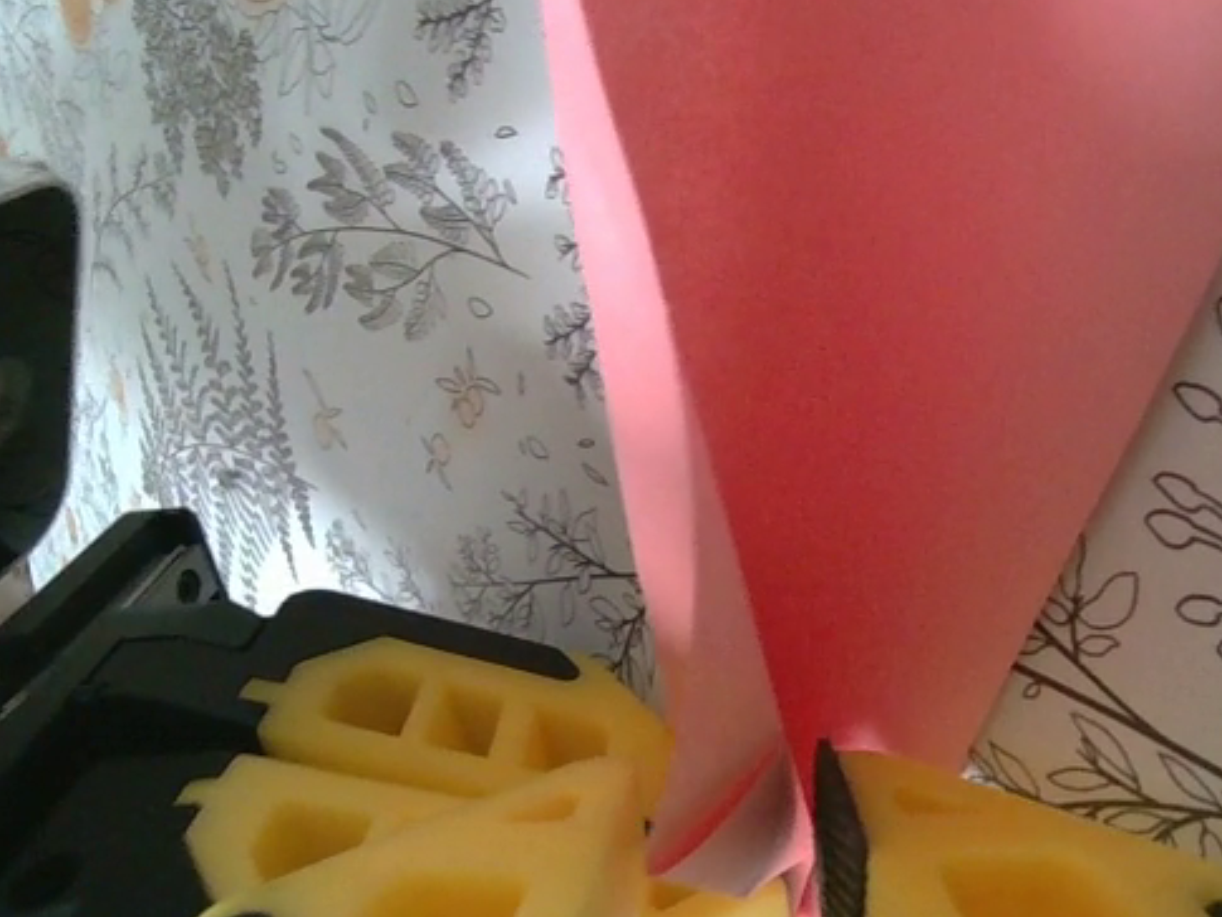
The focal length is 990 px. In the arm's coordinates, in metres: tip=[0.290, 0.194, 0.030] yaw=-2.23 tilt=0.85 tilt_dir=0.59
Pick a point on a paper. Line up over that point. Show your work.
Paper: at (918, 197)
Going straight down, the gripper lands at: (735, 797)
Error right in the image ≈ 0.013 m
Error up in the image ≈ 0.055 m
Image right, in the arm's axes = (cos(yaw), sin(yaw)) = (cos(-2.23), sin(-2.23)) = (-0.612, -0.790)
Image up, in the arm's axes = (-sin(yaw), cos(yaw)) = (0.790, -0.612)
Move = error right × image right + error up × image up = 0.013 × (-0.612, -0.790) + 0.055 × (0.790, -0.612) = (0.035, -0.044) m
Goal = tip + move = (0.290, 0.194) + (0.035, -0.044) = (0.325, 0.150) m
Distance to move = √(0.035² + (-0.044)²) = 0.056 m
Lined up to begin with (within 0.02 m)? 0.056 ≥ 0.02, so no
